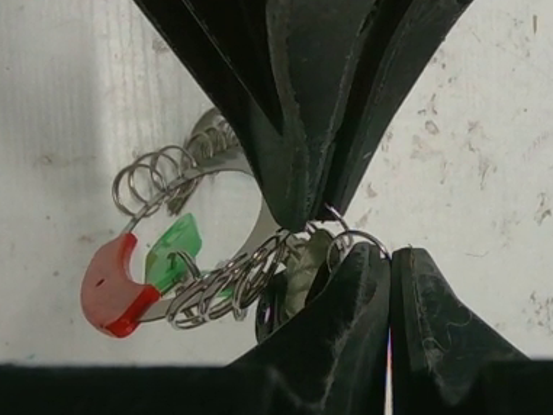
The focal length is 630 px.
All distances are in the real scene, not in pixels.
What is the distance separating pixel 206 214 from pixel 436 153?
0.452ft

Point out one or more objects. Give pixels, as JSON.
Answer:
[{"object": "green plastic-headed key", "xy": [173, 243]}, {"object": "springy silver-grey coil keyring", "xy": [153, 176]}]

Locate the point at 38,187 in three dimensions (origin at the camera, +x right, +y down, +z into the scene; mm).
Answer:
(-95, -9, 280)

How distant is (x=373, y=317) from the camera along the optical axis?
102 mm

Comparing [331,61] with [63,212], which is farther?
[63,212]

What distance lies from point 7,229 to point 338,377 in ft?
0.763

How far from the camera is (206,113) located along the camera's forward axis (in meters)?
0.303

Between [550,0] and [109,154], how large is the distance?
0.969 ft

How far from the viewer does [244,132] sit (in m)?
0.152

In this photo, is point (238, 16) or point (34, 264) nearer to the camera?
point (238, 16)

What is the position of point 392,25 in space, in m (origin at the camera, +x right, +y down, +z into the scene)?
(0.020, -0.031, 0.104)

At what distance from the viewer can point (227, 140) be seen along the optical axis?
11.80 inches

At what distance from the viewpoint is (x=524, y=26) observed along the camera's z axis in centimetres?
38.2

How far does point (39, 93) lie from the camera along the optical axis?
278 millimetres

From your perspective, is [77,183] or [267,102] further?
[77,183]

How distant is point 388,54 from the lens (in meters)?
0.110

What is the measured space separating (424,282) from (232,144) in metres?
0.201

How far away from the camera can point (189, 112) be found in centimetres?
30.1
